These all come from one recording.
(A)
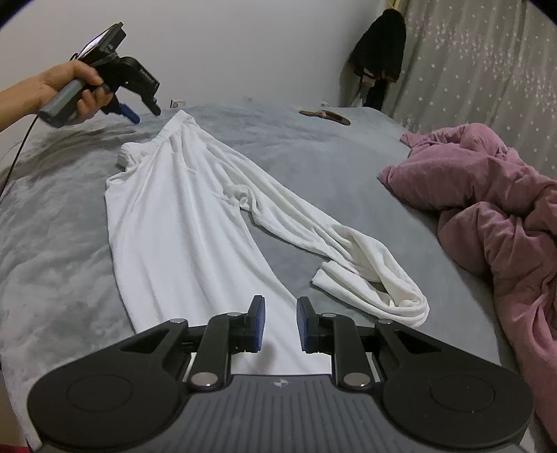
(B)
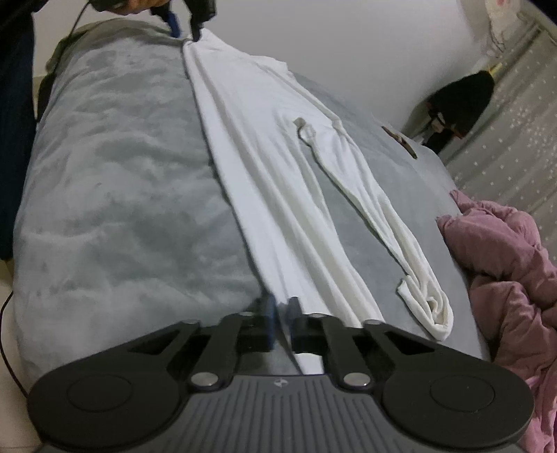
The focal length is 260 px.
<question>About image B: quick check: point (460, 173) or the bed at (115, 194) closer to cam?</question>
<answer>bed at (115, 194)</answer>
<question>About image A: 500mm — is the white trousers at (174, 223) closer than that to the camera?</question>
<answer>Yes</answer>
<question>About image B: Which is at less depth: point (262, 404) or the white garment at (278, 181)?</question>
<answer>point (262, 404)</answer>
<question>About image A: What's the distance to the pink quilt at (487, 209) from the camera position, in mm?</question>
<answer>311</answer>
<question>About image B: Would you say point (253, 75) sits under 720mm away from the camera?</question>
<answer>Yes</answer>
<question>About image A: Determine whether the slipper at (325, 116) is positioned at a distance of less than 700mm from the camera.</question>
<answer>No</answer>
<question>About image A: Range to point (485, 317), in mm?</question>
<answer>277</answer>
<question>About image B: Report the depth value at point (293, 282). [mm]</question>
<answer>183</answer>
